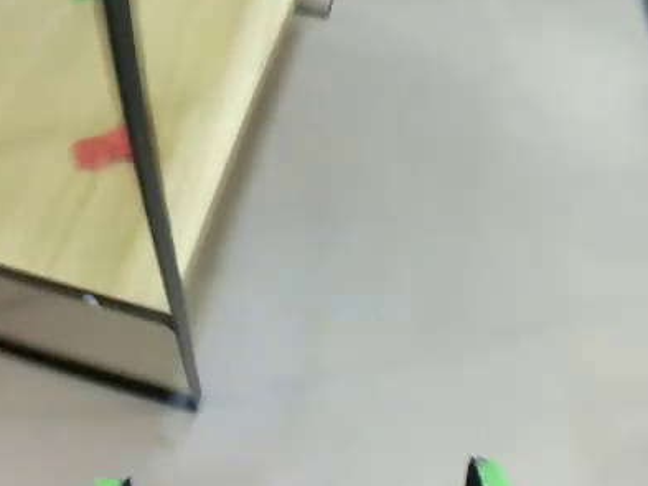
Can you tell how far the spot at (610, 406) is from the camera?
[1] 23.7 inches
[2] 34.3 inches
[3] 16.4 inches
3
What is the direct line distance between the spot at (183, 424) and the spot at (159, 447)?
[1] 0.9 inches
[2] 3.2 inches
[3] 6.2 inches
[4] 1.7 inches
1
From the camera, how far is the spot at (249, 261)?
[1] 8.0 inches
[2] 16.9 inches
2
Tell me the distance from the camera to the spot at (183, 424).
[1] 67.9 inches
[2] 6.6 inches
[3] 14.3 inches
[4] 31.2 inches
3
